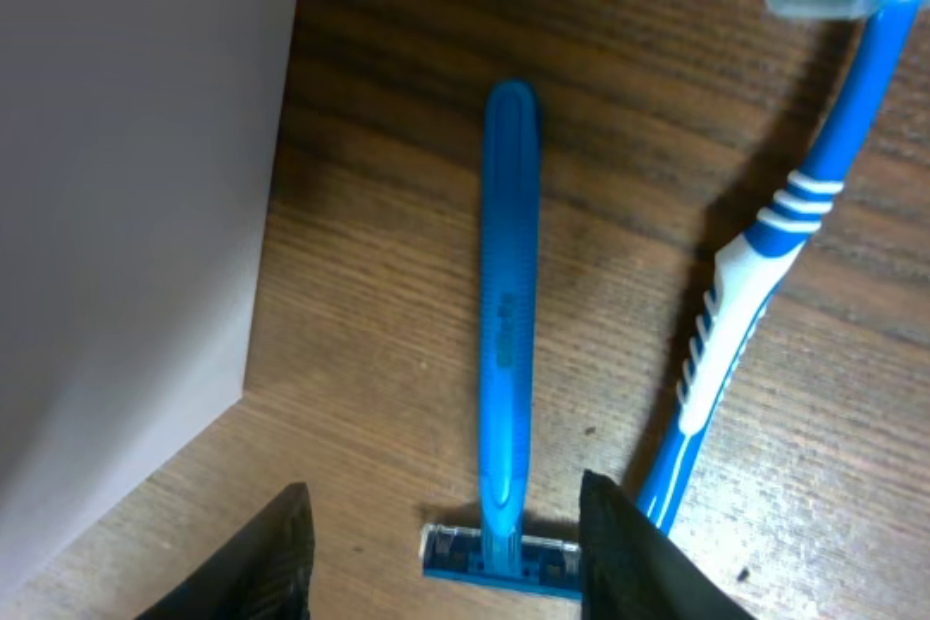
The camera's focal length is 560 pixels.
* **lateral and vertical end effector move to the blue ribbed handle located at (510, 143):** 2 centimeters right, 6 centimeters up
* **the blue-and-white toothbrush lateral offset relative to the gripper:** 6 centimeters right
* **forward reach from fingertips to the blue ribbed handle located at (510, 143):** 4 centimeters
* **EE vertical move in image to aim at the blue-and-white toothbrush:** Up
